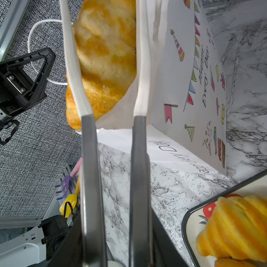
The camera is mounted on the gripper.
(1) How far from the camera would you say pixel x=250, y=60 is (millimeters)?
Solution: 346 millimeters
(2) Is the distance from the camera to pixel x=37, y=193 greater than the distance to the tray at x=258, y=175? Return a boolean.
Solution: true
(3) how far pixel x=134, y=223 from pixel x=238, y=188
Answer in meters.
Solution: 0.289 meters
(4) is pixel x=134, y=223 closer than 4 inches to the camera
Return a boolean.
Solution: true
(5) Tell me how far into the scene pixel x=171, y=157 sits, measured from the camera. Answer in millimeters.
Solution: 220 millimeters
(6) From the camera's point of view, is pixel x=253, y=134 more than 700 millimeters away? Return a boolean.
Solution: false
